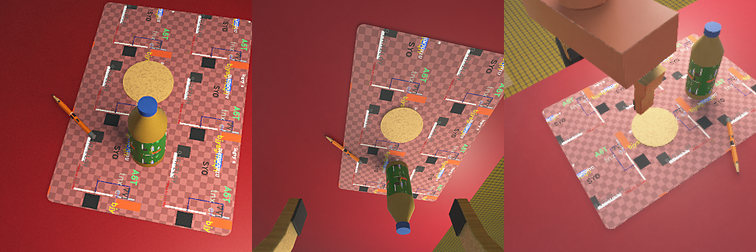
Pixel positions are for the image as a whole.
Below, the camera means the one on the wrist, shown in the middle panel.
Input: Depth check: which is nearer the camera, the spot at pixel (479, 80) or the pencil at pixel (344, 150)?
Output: The spot at pixel (479, 80)
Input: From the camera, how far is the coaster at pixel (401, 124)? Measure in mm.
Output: 434 millimeters
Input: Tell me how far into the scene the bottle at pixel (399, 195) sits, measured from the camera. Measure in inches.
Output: 16 inches
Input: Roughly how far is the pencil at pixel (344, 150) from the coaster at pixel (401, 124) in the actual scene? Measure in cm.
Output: 17 centimeters
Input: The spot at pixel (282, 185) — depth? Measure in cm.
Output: 58 centimeters
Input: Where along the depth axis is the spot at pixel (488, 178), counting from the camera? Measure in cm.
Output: 193 centimeters
